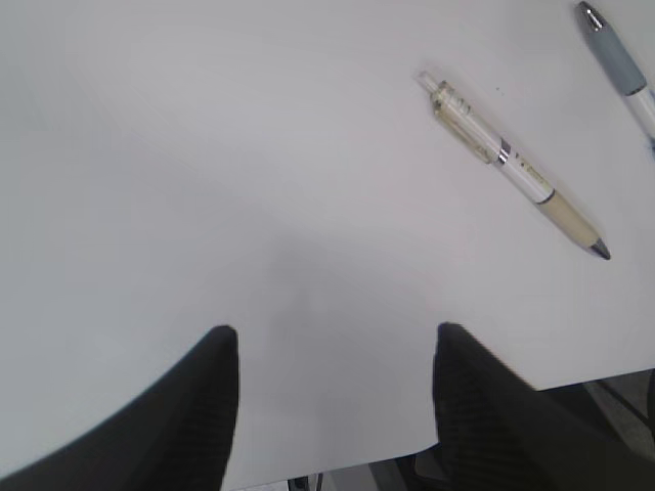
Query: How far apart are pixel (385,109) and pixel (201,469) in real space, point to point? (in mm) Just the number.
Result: 209
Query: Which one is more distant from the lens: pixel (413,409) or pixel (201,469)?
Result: pixel (413,409)
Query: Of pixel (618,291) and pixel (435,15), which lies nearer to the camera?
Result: pixel (435,15)
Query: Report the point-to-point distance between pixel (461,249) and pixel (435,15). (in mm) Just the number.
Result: 124
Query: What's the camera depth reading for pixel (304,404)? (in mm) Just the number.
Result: 284
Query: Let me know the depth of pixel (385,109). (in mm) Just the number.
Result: 264
